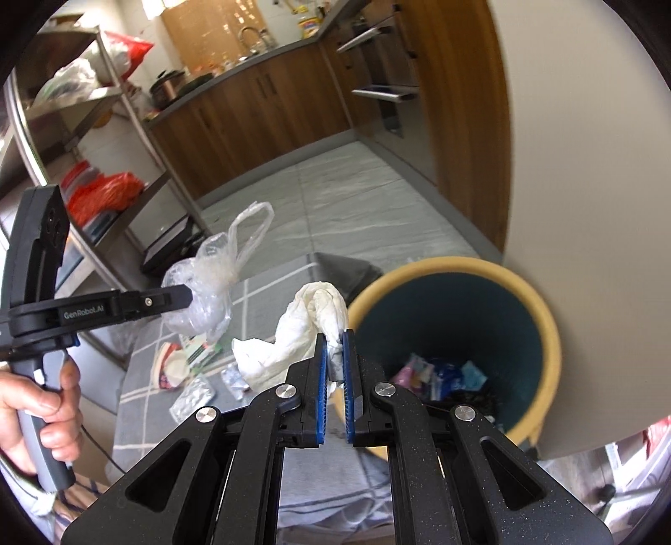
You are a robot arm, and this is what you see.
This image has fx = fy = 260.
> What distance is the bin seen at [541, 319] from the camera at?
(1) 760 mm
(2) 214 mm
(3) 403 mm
2
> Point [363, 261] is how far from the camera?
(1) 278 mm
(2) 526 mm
2
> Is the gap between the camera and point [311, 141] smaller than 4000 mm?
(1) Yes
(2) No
1
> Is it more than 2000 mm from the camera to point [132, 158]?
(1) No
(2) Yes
1
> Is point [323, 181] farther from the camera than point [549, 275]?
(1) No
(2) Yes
2
